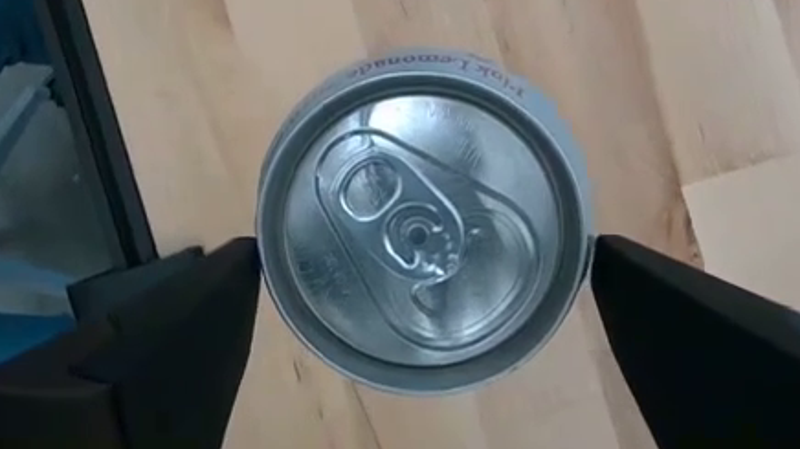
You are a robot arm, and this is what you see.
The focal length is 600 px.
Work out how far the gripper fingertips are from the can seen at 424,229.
It measures 0.5 inches.
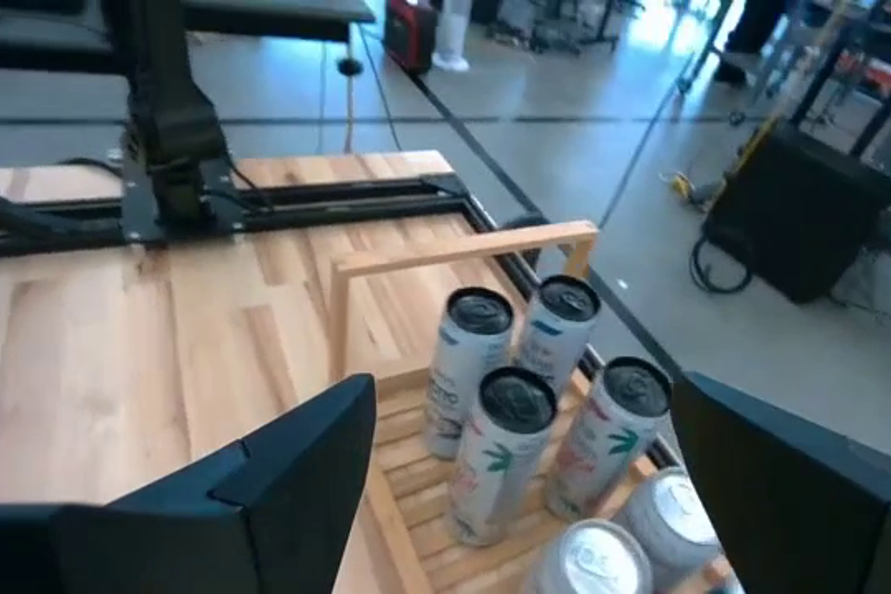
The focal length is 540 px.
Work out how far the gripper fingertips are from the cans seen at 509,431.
It measures 9.2 inches.
